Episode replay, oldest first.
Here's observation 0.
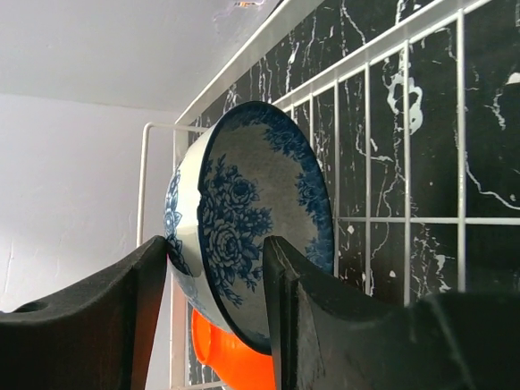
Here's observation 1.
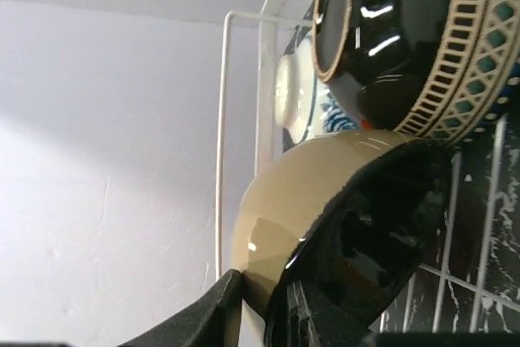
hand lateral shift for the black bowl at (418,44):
5.5 cm to the right
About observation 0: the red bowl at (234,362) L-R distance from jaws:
0.8 cm to the right
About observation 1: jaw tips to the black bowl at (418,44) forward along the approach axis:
5.5 cm
